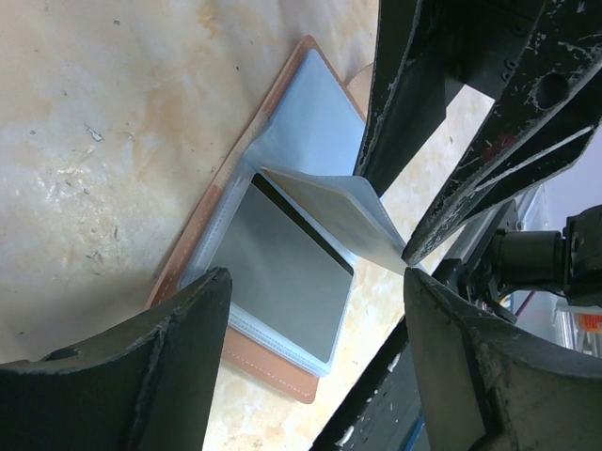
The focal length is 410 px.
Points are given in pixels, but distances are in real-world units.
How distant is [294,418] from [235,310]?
0.239ft

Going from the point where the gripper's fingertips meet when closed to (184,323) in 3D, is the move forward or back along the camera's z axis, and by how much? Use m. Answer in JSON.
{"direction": "back", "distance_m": 0.050}

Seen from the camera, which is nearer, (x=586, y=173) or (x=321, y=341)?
(x=321, y=341)

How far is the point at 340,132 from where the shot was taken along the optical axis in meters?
0.235

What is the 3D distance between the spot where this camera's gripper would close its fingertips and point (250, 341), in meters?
0.048

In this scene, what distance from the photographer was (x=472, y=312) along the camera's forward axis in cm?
10.0

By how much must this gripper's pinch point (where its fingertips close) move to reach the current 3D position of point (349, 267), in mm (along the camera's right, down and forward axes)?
(23, 5, 86)

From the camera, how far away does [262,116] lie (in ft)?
0.624

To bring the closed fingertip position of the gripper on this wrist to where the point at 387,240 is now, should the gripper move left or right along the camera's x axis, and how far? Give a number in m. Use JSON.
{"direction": "right", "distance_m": 0.028}

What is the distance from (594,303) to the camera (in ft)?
1.177

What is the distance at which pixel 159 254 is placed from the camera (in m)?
0.150

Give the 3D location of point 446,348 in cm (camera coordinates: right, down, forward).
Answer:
(3.5, 3.0, 9.7)

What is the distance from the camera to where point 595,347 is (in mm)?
1141

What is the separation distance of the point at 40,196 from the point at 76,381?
0.086 meters

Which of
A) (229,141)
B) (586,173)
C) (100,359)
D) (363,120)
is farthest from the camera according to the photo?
(586,173)

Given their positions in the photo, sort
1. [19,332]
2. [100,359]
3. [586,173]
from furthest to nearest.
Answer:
[586,173]
[19,332]
[100,359]

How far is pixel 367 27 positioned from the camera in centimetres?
26.1

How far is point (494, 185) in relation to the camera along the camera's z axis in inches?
6.16

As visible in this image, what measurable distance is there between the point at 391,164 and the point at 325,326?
0.094 m

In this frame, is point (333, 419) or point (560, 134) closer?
point (560, 134)

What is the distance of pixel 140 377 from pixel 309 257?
137mm

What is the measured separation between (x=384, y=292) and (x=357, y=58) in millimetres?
152

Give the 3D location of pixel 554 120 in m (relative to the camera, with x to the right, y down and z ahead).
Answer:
(0.086, -0.036, 0.134)

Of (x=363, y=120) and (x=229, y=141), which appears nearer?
(x=229, y=141)

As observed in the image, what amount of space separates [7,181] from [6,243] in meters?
0.017

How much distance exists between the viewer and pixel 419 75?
0.468 feet

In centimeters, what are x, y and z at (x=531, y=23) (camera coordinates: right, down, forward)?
(7.5, -6.6, 12.8)
